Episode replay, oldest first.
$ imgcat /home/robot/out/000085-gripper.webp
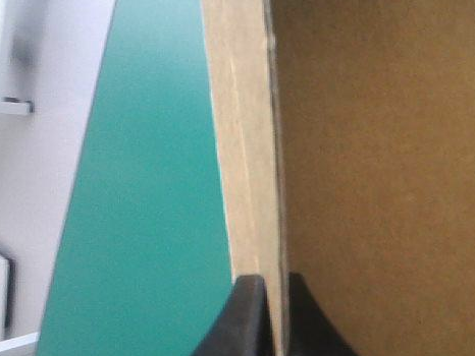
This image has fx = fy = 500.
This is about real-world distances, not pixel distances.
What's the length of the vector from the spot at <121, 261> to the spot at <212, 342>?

About 0.403 m.

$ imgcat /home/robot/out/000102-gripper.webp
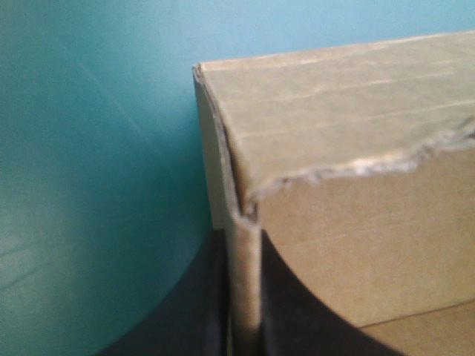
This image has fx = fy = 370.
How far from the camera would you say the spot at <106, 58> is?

About 0.204 m.

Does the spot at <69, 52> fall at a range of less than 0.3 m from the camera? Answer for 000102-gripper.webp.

Yes.

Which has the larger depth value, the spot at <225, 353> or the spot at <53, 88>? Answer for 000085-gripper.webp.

The spot at <53, 88>.

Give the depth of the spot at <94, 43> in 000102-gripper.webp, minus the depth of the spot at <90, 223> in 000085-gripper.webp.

-0.299 m.

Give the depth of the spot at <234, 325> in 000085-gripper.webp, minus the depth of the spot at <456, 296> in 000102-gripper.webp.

-0.141 m.

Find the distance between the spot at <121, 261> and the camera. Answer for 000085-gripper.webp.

About 0.473 m.

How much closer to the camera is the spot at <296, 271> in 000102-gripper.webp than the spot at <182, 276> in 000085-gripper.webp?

0.215 m.

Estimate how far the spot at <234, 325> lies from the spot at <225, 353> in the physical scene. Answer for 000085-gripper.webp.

About 0.009 m.

